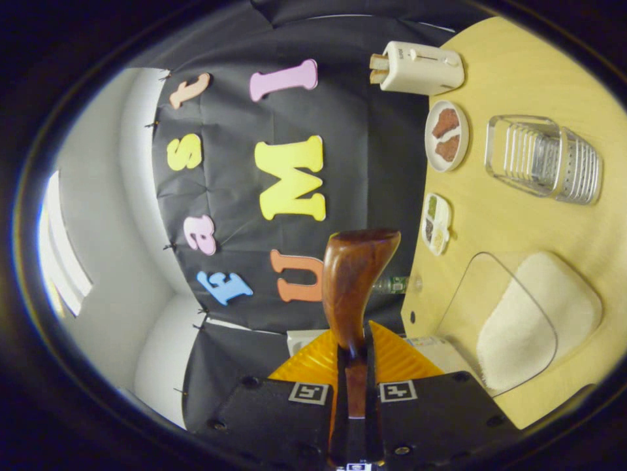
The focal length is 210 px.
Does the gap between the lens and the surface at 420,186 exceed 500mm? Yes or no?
yes
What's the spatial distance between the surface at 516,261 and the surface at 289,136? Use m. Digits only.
0.823
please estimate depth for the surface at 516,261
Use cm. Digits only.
20.7
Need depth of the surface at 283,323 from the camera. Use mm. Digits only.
1043
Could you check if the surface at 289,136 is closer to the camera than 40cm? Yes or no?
no
